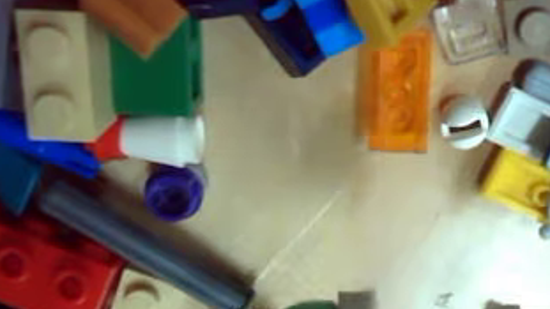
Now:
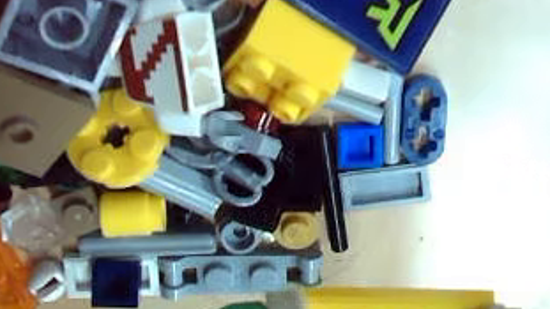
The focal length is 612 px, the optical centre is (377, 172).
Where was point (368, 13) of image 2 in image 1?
out of view
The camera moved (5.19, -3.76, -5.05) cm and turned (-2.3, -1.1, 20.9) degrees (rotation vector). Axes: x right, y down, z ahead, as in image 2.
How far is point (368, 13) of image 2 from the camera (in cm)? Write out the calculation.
In image 1: out of view, so can't triangulate
Depth ≈ 9.9 cm
